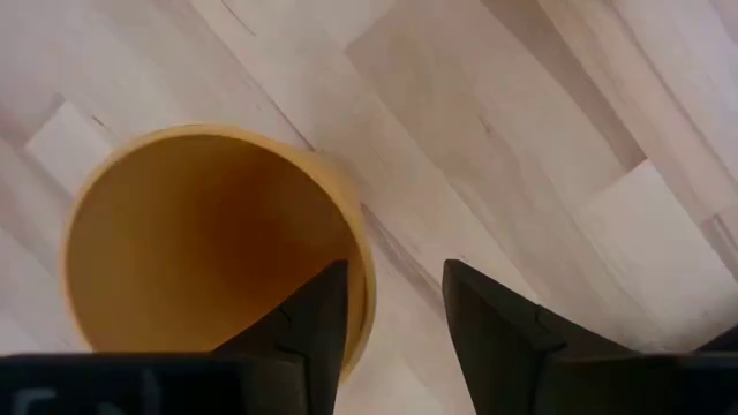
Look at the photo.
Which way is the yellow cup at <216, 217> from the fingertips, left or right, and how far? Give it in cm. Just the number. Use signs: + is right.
-7.9

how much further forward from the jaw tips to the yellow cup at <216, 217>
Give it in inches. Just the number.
2.5

